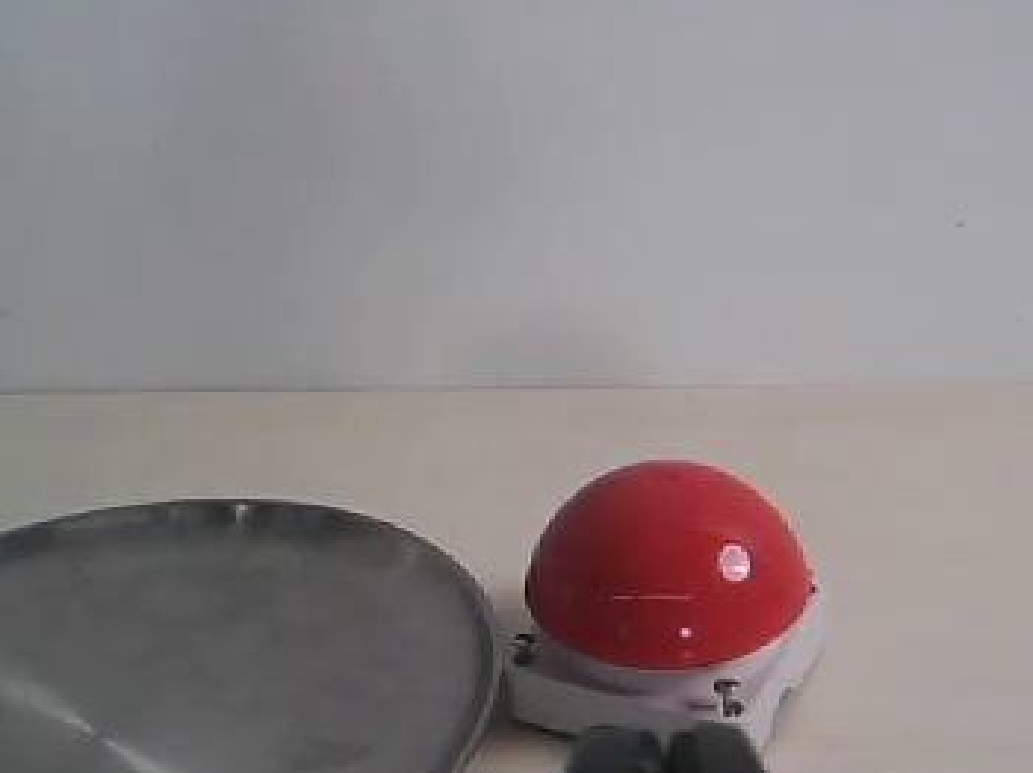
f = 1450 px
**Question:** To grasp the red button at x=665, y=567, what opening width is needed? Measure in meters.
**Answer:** 0.089 m

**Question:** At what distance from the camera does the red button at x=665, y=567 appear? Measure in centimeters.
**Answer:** 45.0 cm

